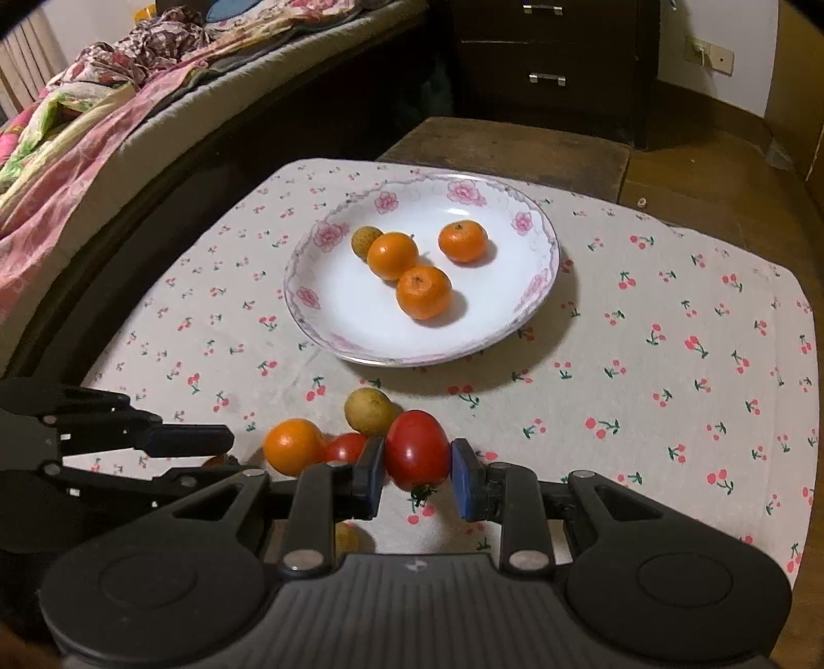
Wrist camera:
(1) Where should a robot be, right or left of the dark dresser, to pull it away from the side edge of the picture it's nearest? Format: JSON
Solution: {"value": "left"}
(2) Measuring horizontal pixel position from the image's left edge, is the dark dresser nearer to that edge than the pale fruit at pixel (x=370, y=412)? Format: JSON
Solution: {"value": "no"}
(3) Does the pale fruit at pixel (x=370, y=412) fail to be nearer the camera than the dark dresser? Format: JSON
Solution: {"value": "no"}
